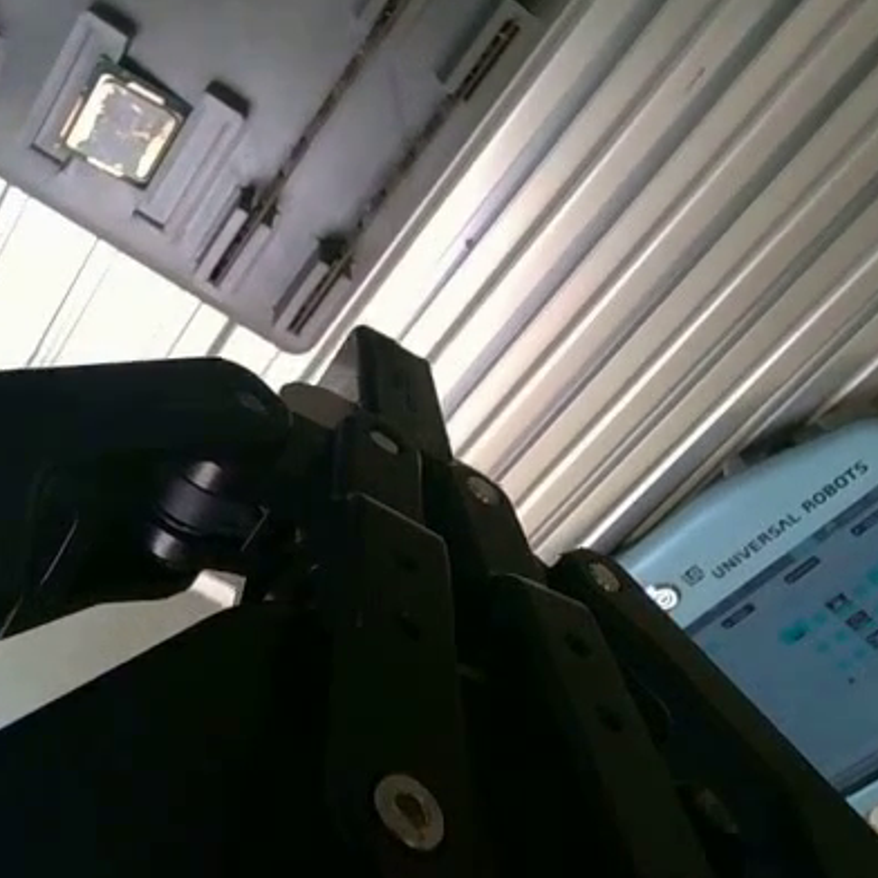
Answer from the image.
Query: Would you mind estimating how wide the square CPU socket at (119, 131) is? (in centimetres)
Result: 3.3 cm
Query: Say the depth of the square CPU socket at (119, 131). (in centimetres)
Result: 31.8 cm
